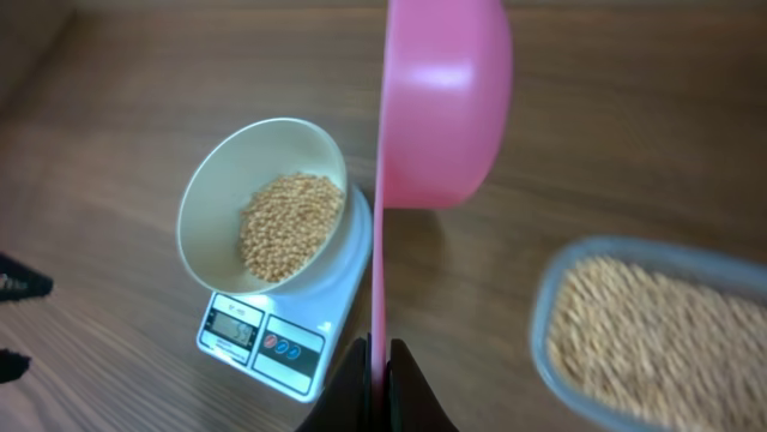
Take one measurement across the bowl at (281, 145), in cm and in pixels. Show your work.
Actual size ≈ 16.7 cm
Edges: (193, 276), (330, 138)
Apparent size = √((330 − 193)² + (276 − 138)²) = 194 px
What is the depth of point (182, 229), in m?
0.355
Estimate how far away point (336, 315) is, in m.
0.362
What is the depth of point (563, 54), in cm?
41.5
